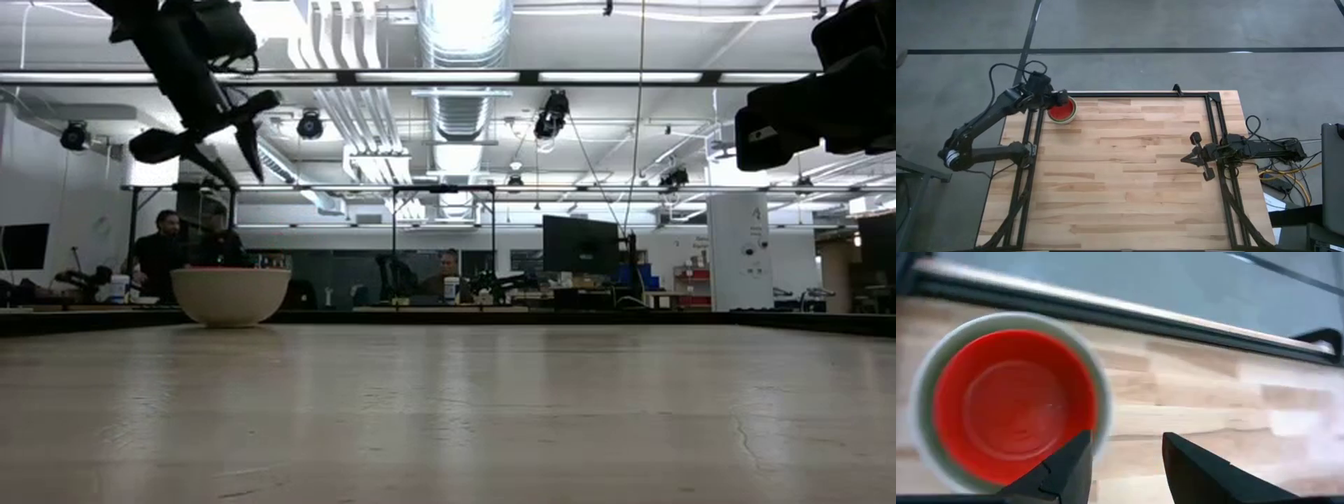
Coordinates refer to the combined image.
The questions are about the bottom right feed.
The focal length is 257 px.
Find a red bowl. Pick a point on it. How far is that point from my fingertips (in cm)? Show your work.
Where the fingertips would meet: pixel (1128, 442), depth: about 11.0 cm
Red bowl: pixel (1012, 406), depth: about 25.1 cm
Ahead = object depth - fingertip depth = 25.1 - 11.0 = 14.1 cm
Right of the fingertips: about -10.1 cm
Down from the fingertips: about -1.0 cm
Total distance = sqrt(ahead^2 + right^2 + down^2) = sqrt(14.1^2 + (-10.1)^2 + (-1.0)^2) = 17.4 cm
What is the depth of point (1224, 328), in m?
0.42
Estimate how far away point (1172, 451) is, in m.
0.09
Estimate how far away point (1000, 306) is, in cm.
27.4
